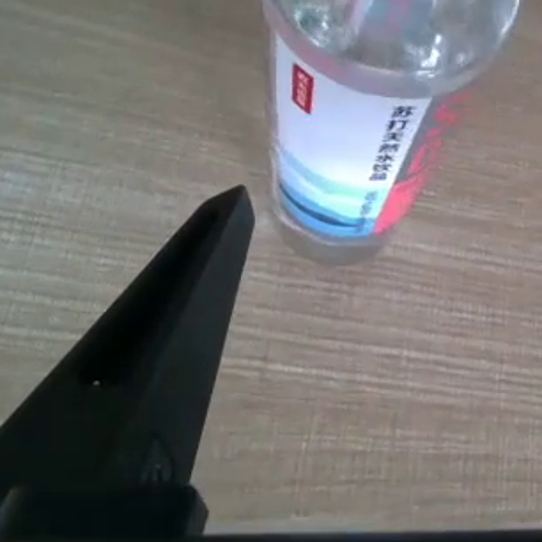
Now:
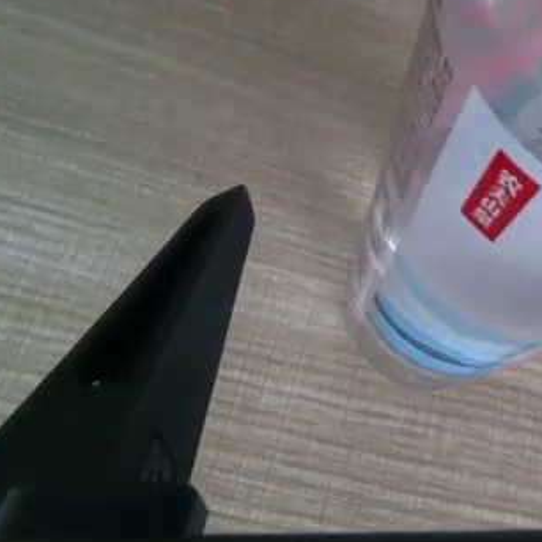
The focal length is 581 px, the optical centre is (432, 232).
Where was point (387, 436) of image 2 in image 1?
[310, 300]
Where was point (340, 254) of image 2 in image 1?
[262, 172]
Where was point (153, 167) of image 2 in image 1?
[112, 116]
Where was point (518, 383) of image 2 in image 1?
[408, 259]
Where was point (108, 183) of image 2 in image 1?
[79, 131]
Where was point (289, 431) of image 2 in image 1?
[237, 301]
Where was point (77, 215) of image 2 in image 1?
[57, 156]
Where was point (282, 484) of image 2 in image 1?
[234, 336]
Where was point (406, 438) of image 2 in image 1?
[325, 301]
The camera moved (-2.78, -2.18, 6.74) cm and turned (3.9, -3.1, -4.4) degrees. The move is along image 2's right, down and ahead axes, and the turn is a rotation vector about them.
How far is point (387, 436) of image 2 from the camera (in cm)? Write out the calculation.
Match in image 1: (310, 300)
Lens distortion: small
Without the rotation = (310, 300) rotated by (-3.9, 3.1, 4.4) degrees = (335, 331)
Parallax in y = 331 - 436 = -105 px
Pixels from centre = 331 - 232 = 99 px
Depth = (focal length * move down - pixels from centre * move ahead) / parallax = (581 * (-2.18) - 99 * 6.74) / (-105) = (-1266.58 - 667.26) / (-105) = -1933.84 / (-105) = 18.4 cm
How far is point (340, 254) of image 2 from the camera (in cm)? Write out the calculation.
Match in image 1: (262, 172)
Lens distortion: small
Without the rotation = (262, 172) rotated by (-3.9, 3.1, 4.4) degrees = (300, 201)
Parallax in y = 201 - 254 = -53 px
Pixels from centre = 201 - 232 = -31 px
Depth = (focal length * move down - pixels from centre * move ahead) / parallax = (581 * (-2.18) - (-31) * 6.74) / (-53) = (-1266.58 - (-208.94)) / (-53) = -1057.64 / (-53) = 20.0 cm
